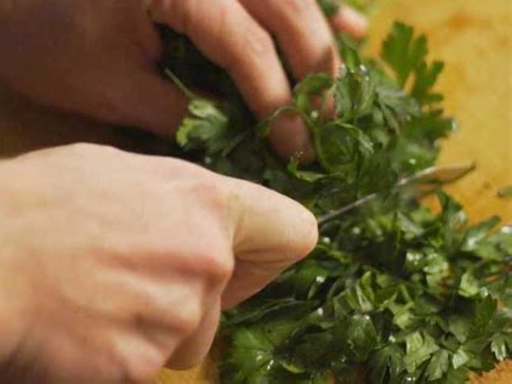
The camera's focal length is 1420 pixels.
(1) Range to the metal blade? Roughly is fine.
Solution: 22 inches
